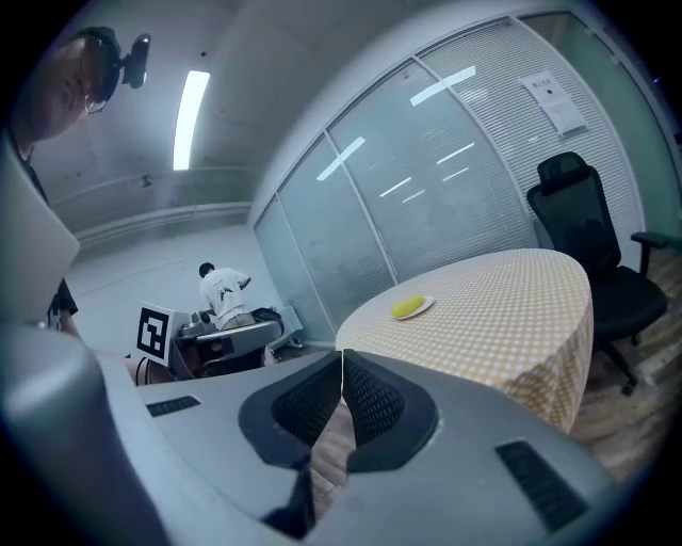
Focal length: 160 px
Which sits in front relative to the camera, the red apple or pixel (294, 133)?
Not in frame.
Work out how far the plate is from the camera's viewpoint.
~0.53 m.
